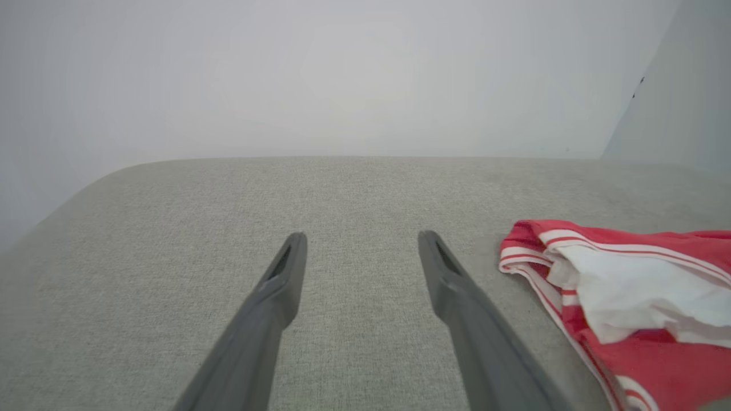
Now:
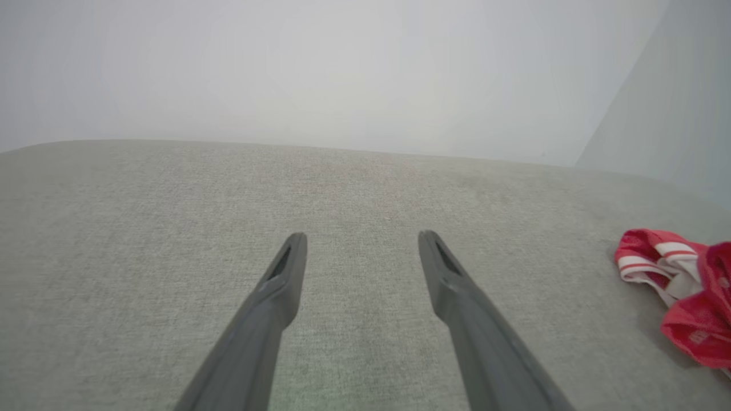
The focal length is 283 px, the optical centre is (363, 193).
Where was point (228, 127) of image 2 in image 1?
[279, 143]
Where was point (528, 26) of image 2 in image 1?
[543, 32]
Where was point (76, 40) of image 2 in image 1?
[157, 80]
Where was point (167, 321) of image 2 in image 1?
hidden
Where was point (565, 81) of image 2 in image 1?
[583, 79]
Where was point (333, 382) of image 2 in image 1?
[400, 317]
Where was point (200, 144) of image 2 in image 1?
[267, 159]
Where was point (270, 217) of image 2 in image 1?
[336, 211]
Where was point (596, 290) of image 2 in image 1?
hidden
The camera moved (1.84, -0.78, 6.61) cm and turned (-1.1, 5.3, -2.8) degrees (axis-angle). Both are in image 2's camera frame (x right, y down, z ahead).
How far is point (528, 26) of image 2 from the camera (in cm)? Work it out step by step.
Same point in image 1: (543, 32)
Lens distortion: small
With the camera's turn undone = (543, 32) rotated by (1.1, -5.3, 2.8) degrees = (517, 42)
Shift in y = 42 - 26 = 16 px
Pixels from centre = 42 - 193 = -151 px
Depth = (focal length · move down - pixels from centre · move ahead) / shift = (283 · (-0.78) - (-151) · 6.61) / 16 = (-220.74 - (-998.11)) / 16 = 777.37 / 16 = 48.6 cm
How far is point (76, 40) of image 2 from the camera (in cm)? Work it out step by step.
Same point in image 1: (157, 80)
Lens distortion: too large to triangulate
Depth ≈ 39.5 cm
